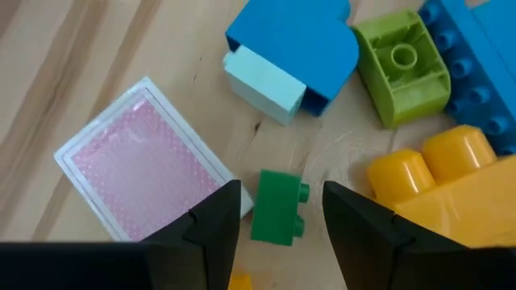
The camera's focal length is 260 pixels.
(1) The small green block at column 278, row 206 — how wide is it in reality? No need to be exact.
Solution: 0.02 meters
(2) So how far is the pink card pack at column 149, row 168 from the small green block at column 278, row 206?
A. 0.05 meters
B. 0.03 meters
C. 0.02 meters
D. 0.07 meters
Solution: D
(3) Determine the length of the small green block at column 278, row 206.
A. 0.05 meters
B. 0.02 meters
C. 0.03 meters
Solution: C
